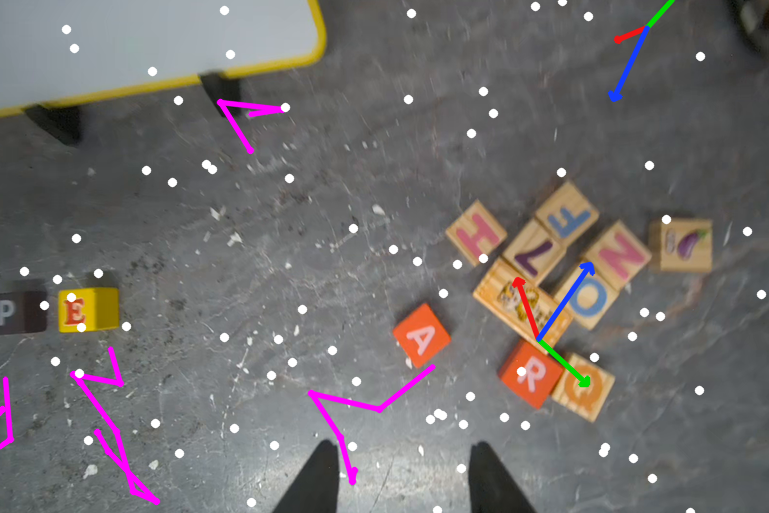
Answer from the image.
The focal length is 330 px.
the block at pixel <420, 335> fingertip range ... 12.5 cm
